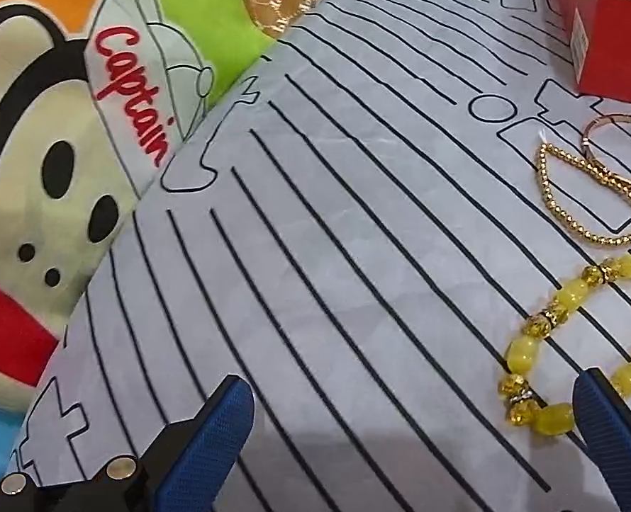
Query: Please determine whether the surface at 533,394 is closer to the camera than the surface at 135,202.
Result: yes
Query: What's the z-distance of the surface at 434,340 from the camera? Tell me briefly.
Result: Somewhere near 0.144 meters.
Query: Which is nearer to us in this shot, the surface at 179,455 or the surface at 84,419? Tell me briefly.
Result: Looks like the surface at 179,455.
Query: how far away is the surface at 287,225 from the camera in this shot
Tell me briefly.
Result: 0.184 meters.
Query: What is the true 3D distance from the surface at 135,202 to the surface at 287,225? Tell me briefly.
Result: About 0.098 meters apart.
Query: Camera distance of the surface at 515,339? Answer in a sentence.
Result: It's roughly 0.136 meters from the lens.
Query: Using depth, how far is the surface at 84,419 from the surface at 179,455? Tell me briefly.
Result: Estimated: 0.102 meters.
